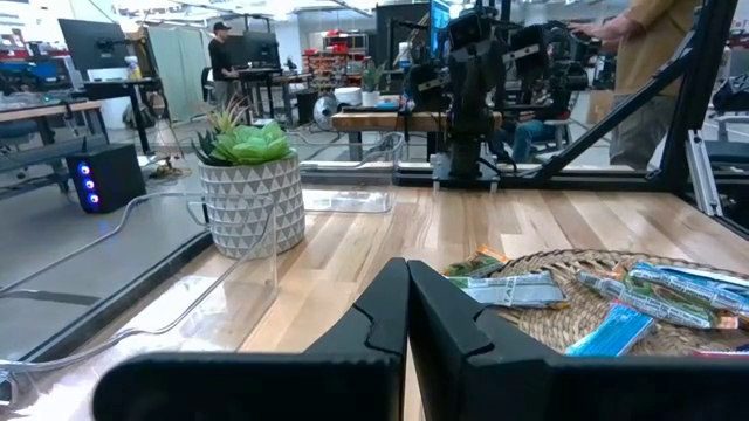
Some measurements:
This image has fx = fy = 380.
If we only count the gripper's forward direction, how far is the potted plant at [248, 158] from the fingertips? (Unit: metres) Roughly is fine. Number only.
0.36
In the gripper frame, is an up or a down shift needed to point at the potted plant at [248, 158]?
down
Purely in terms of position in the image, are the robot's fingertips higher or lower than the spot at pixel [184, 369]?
higher
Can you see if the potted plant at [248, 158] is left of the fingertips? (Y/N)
Y
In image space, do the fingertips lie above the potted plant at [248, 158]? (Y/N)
N
